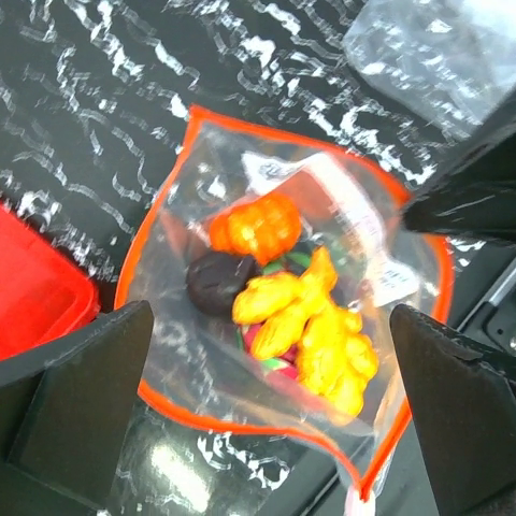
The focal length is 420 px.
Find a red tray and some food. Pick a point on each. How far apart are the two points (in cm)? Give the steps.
Red tray: at (13, 296), depth ≈ 41.3 cm
Food: at (261, 228), depth ≈ 34.2 cm
Difference across the image ≈ 25.7 cm
Depth difference = 41.3 − 34.2 = 7.1 cm
Straight-line distance = √(difference across the image² + depth difference²) = √(25.7² + 7.1²) = 26.7 cm
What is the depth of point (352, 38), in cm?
51.1
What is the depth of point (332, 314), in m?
0.317
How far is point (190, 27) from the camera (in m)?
0.501
